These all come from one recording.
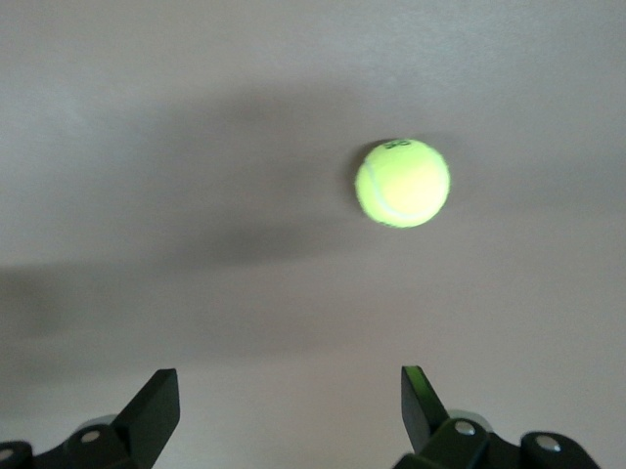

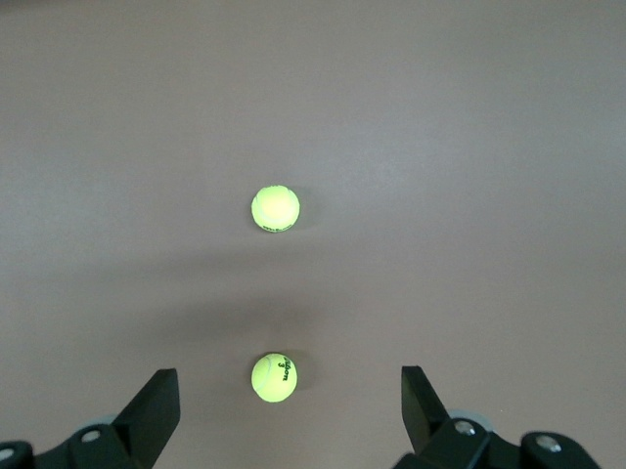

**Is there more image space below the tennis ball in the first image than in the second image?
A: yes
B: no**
A

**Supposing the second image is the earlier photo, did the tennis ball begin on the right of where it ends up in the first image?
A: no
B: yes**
A

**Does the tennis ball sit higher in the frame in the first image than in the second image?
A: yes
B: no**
A

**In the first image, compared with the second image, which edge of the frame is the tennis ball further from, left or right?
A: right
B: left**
B

